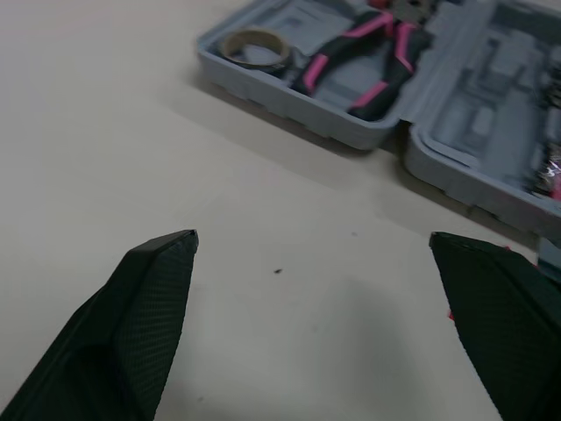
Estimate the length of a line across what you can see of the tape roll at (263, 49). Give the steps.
Actual size ≈ 3.8 cm
Edges: (223, 41), (291, 56)
Size in pixels = √((291 - 223)² + (56 - 41)²) = 70 px
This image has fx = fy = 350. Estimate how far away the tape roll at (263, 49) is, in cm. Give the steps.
Depth = focal length × actual size / size in pixels = 350 × 3.8 / 70 = 19.0 cm
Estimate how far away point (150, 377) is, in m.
0.069
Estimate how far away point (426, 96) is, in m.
0.179
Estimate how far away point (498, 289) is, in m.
0.070
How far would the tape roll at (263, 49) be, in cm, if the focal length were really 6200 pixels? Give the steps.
Depth = focal length × actual size / size in pixels = 6200 × 3.8 / 70 = 336.6 cm
